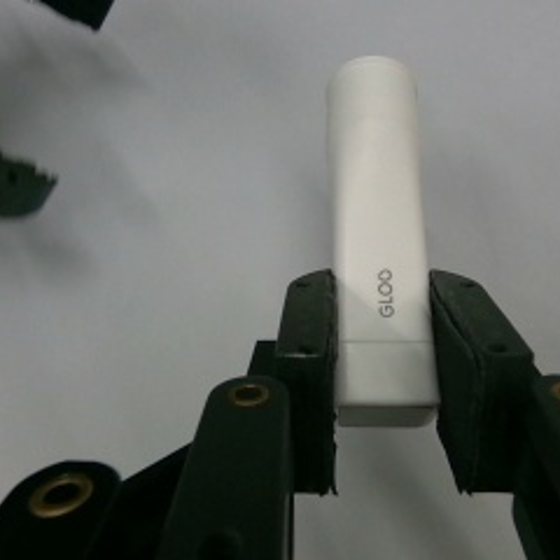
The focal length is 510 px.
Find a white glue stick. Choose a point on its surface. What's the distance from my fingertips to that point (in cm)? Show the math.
Where the fingertips would meet: at (377, 309), depth: about 11.2 cm
White glue stick: at (383, 374), depth: about 8.7 cm
Forward = object depth - fingertip depth = 8.7 - 11.2 = -2.5 cm
Right of the fingertips: about -0.1 cm
Down from the fingertips: about 1.0 cm
Total distance = sqrt(forward^2 + right^2 + down^2) = sqrt((-2.5)^2 + (-0.1)^2 + 1.0^2) = 2.7 cm
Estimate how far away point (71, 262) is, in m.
0.168
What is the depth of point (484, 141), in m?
0.178
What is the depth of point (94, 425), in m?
0.142
